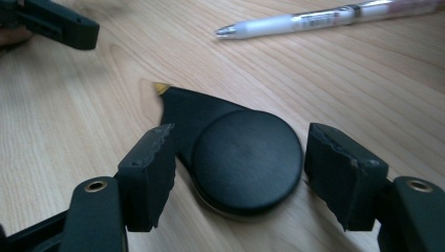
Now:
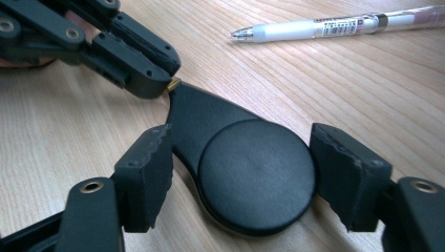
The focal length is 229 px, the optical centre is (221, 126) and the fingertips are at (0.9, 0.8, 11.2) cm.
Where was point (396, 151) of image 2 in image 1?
[368, 133]
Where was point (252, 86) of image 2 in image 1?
[234, 80]
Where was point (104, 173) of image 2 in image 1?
[97, 165]
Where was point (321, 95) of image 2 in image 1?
[299, 84]
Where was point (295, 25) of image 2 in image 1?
[275, 20]
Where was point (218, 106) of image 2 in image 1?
[206, 103]
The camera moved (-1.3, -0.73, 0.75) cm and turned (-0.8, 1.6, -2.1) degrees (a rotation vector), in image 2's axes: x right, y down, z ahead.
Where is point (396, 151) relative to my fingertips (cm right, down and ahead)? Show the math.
In image 1: (368, 133)
Lens distortion: small
Corrected for the turn = (368, 133) rotated by (0.8, -1.6, 2.1) degrees = (359, 135)
Disparity in x = 359 - 396 = -37 px
Pixels from centre = 359 - 221 = 138 px
Depth = (focal length * move right - pixels from centre * move ahead) / disparity = (229 * (-1.3) - 138 * 0.75) / (-37) = (-297.7 - 103.5) / (-37) = -401.2 / (-37) = 10.8 cm
Right of the camera = (x - centre x) * depth / focal length = (396 - 221) * 10.8 / 229 = 8.3 cm
Down from the camera = (y - centre y) * depth / focal length = (151 - 126) * 10.8 / 229 = 1.2 cm
Offset = (right, down, depth) - fingertips = (8.3, 1.2, 10.8) - (0.9, 0.8, 11.2) = (7.4, 0.4, -0.4) cm
Between the fingers? no
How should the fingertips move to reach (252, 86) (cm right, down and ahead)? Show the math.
In image 1: (234, 80)
Lens distortion: small
Corrected for the turn = (234, 80) rotated by (0.8, -1.6, 2.1) degrees = (229, 77)
Disparity in x = 229 - 252 = -23 px
Pixels from centre = 229 - 221 = 8 px
Depth = (focal length * move right - pixels from centre * move ahead) / disparity = (229 * (-1.3) - 8 * 0.75) / (-23) = (-297.7 - 6) / (-23) = -303.7 / (-23) = 13.2 cm
Right of the camera = (x - centre x) * depth / focal length = (252 - 221) * 13.2 / 229 = 1.8 cm
Down from the camera = (y - centre y) * depth / focal length = (86 - 126) * 13.2 / 229 = -2.3 cm
Offset = (right, down, depth) - fingertips = (1.8, -2.3, 13.2) - (0.9, 0.8, 11.2) = (0.9, -3.1, 2.0) cm
Between the fingers? no
